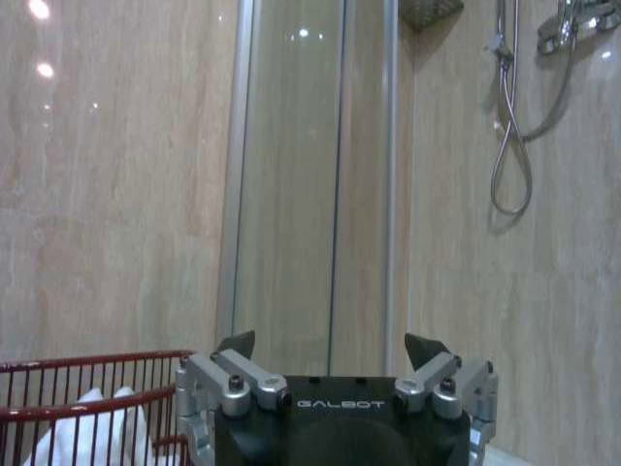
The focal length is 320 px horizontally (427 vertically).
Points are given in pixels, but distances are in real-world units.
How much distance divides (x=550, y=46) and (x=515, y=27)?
133 mm

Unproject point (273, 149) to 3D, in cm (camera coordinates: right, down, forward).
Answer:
(-10.6, -16.1, 80.2)

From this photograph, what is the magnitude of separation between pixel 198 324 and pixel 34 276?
1.034ft

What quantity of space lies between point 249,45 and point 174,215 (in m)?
0.405

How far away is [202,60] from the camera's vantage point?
2.578 feet

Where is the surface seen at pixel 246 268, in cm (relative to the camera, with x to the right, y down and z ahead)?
(-17.3, 6.4, 80.7)

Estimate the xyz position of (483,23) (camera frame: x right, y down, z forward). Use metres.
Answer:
(0.665, -0.624, 1.246)

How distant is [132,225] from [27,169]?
0.185 metres

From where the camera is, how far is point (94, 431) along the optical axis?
16.92 inches

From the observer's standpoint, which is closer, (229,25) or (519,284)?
(229,25)

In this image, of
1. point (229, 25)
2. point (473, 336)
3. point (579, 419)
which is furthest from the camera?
point (473, 336)

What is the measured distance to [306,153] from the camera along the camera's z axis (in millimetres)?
699

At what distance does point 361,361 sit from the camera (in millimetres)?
540

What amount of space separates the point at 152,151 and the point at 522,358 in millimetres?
1182

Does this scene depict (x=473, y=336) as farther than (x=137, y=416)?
Yes

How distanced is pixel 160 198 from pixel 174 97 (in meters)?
0.183

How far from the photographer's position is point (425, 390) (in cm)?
13.7

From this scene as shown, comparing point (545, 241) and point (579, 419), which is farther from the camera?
point (545, 241)

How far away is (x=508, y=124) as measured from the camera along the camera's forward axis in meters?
1.142

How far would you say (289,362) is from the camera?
2.235ft

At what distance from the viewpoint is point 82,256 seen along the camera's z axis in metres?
0.629

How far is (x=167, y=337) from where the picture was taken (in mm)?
717

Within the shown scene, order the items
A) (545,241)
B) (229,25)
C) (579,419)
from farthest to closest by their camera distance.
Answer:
(545,241), (579,419), (229,25)
